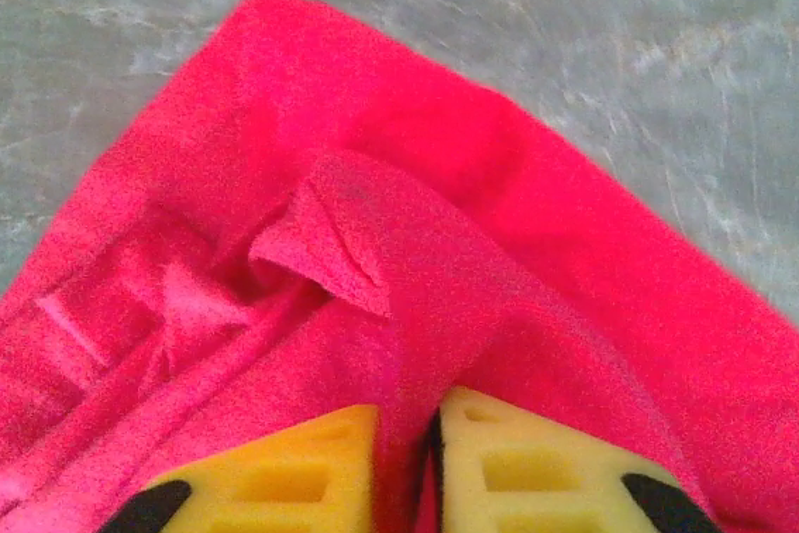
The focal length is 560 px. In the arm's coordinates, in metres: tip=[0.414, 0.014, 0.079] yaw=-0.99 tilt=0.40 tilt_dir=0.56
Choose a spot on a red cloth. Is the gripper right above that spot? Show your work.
Red cloth: pixel (331, 224)
Going straight down, the gripper lands at: (406, 416)
Offset right in the picture ≈ -0.017 m
Offset up in the picture ≈ 0.030 m
Picture right, in the arm's axes = (cos(yaw), sin(yaw)) = (cos(-0.99), sin(-0.99)) = (0.549, -0.836)
Picture up, in the arm's axes = (-sin(yaw), cos(yaw)) = (0.836, 0.549)
Move = offset right * picture right + offset up * picture up = -0.017 * (0.549, -0.836) + 0.030 * (0.836, 0.549) = (0.016, 0.031) m
New position = tip + move = (0.414, 0.014) + (0.016, 0.031) = (0.430, 0.045) m
Distance to move = sqrt(0.016^2 + 0.031^2) = 0.035 m
Lined up (within 0.02 m)? 0.035 >= 0.02, so no
